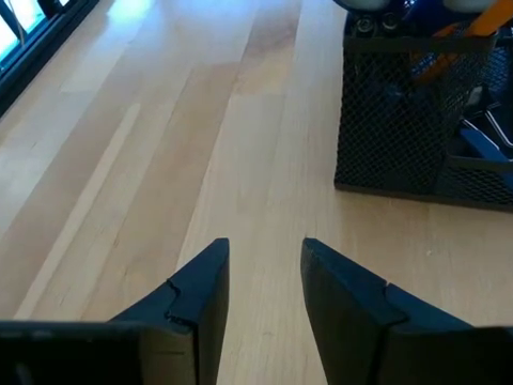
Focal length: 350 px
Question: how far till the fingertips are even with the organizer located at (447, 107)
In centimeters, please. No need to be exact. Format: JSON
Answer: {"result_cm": 6}

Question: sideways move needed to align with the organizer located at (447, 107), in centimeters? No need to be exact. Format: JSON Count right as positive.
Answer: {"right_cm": 9}

